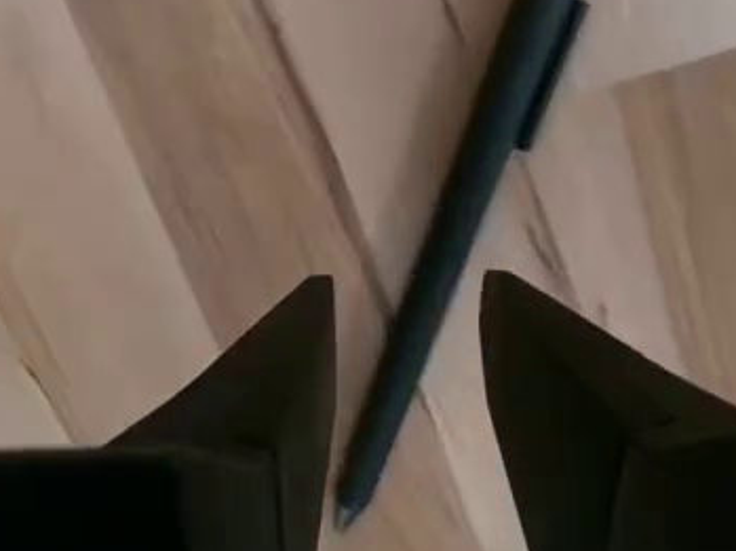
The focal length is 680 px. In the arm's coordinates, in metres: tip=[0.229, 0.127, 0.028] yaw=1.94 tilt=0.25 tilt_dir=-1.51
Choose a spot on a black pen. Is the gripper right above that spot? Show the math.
Black pen: pixel (545, 15)
Going straight down, the gripper lands at: (430, 224)
Offset right in the image ≈ 0.019 m
Offset up in the image ≈ 0.043 m
Image right, in the arm's axes = (cos(yaw), sin(yaw)) = (cos(1.94), sin(1.94)) = (-0.361, 0.933)
Image up, in the arm's axes = (-sin(yaw), cos(yaw)) = (-0.933, -0.361)
Move = offset right · image right + offset up · image up = 0.019 · (-0.361, 0.933) + 0.043 · (-0.933, -0.361) = (-0.047, 0.002) m
New position = tip + move = (0.229, 0.127) + (-0.047, 0.002) = (0.182, 0.129) m
Distance to move = √((-0.047)² + 0.002²) = 0.047 m
Lined up (within 0.02 m)? 0.047 ≥ 0.02, so no
